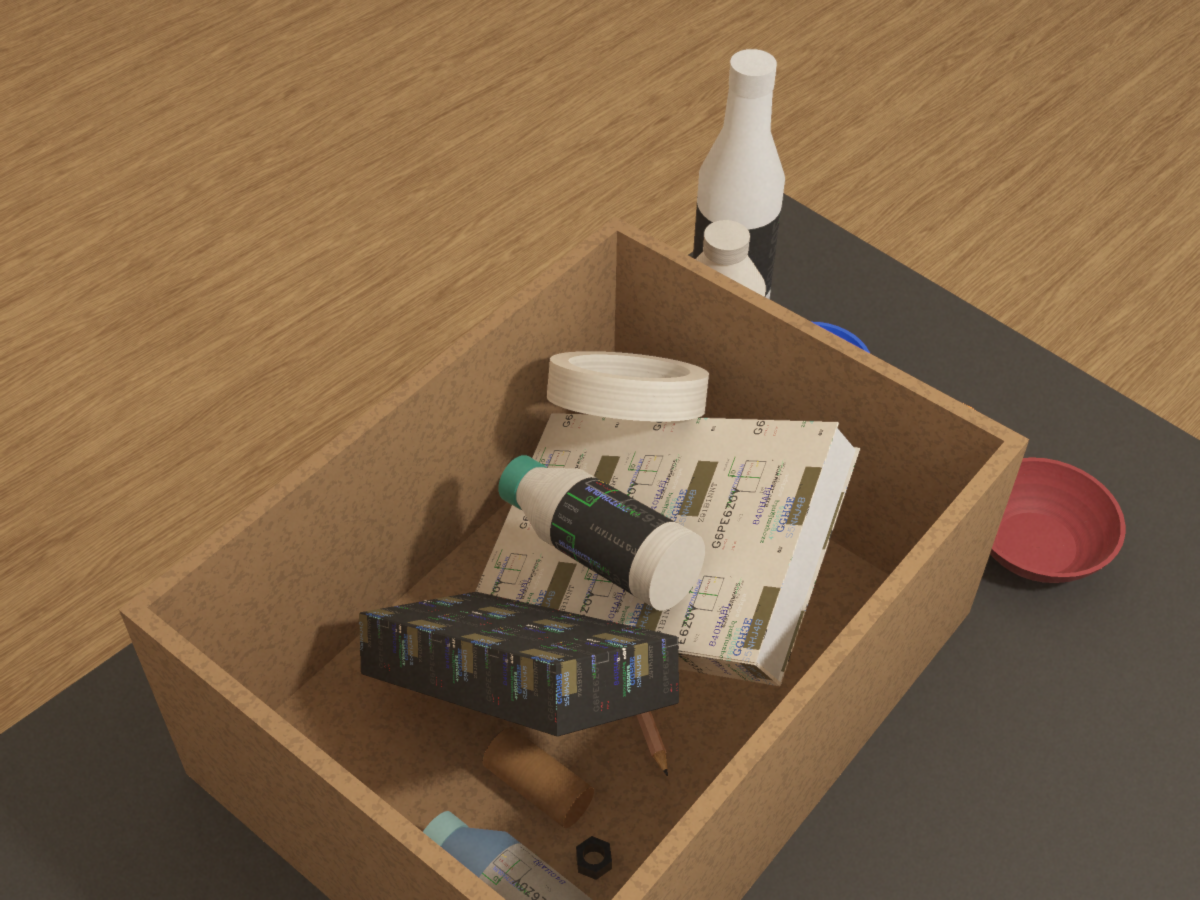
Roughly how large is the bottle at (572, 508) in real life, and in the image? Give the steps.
Physical span ≈ 13.2 cm
Endpoints: (505, 468), (694, 582)
Apparent span = √((694 - 505)² + (582 - 468)²) = 221 px
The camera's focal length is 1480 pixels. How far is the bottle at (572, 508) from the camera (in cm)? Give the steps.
Depth = focal length · physical span / apparent span = 1480 · 13.2 / 221 = 88.4 cm
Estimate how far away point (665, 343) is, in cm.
98.4
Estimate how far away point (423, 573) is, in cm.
96.8
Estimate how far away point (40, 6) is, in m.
3.014
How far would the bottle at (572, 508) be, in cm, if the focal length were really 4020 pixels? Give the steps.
Depth = focal length · physical span / apparent span = 4020 · 13.2 / 221 = 240.1 cm
